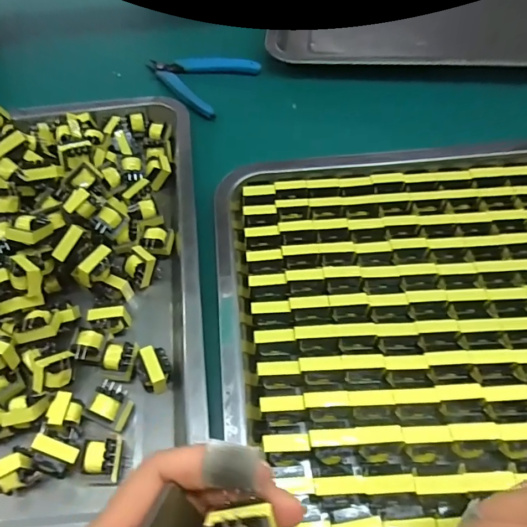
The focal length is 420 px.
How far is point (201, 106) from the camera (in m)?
0.425
